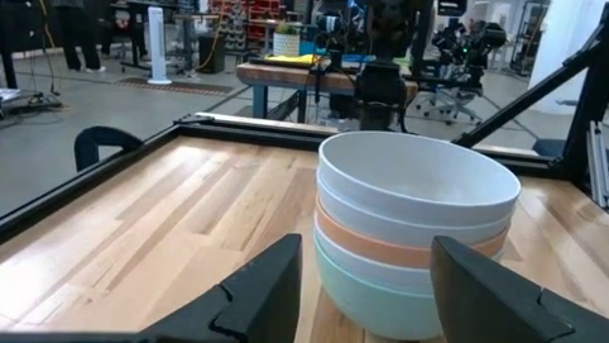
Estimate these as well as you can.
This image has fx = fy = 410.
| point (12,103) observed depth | 374 centimeters |
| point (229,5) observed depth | 506 centimeters |
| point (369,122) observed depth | 73 centimeters |
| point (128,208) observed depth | 51 centimeters |
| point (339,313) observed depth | 35 centimeters |
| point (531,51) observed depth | 458 centimeters |
